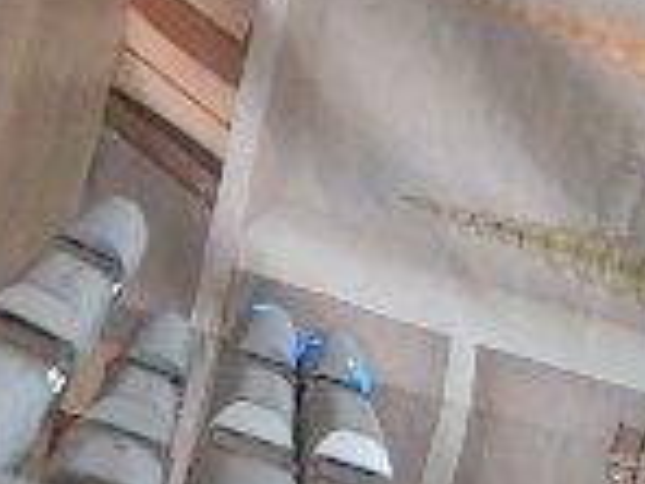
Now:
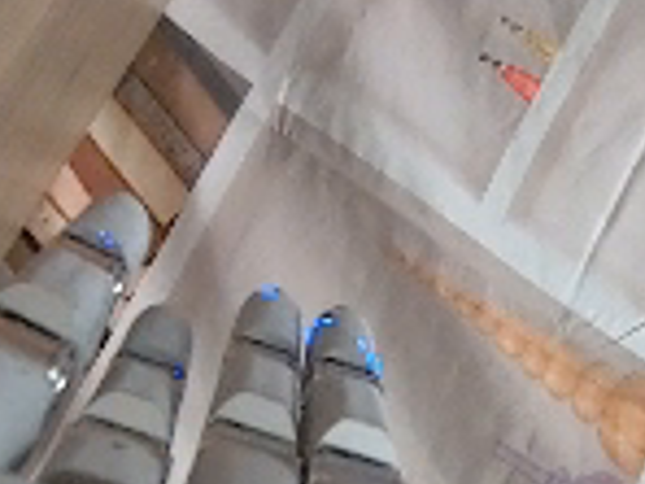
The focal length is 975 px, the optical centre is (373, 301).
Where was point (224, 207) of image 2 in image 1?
[295, 1]
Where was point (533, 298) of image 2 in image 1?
out of view
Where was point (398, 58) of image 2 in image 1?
out of view
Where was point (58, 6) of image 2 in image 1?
out of view
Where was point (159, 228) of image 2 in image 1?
[237, 44]
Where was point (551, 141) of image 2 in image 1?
out of view
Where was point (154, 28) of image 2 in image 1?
out of view
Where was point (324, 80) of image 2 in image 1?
out of view
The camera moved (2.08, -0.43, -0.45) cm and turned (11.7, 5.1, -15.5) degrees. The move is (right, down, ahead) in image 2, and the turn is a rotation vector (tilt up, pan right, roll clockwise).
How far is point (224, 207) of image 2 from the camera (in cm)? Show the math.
Same point in image 1: (295, 1)
Lens distortion: small, but non-square pixels can throw off triangulation
Depth ≈ 54.9 cm
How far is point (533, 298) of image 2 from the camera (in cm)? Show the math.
Same point in image 1: out of view, so can't triangulate
Depth ≈ 57.6 cm
